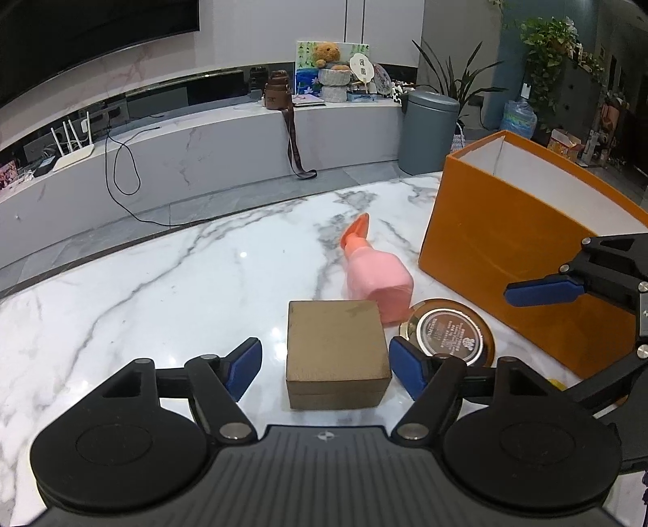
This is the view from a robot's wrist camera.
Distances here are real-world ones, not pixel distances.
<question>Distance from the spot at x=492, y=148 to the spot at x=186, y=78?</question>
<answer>133.1 centimetres</answer>
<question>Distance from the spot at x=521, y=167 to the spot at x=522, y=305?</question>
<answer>25.9 centimetres</answer>
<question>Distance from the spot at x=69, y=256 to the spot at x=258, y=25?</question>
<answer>126.4 centimetres</answer>
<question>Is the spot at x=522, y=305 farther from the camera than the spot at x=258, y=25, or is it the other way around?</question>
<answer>The spot at x=258, y=25</answer>
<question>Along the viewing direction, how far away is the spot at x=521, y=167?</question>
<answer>33.3 centimetres</answer>
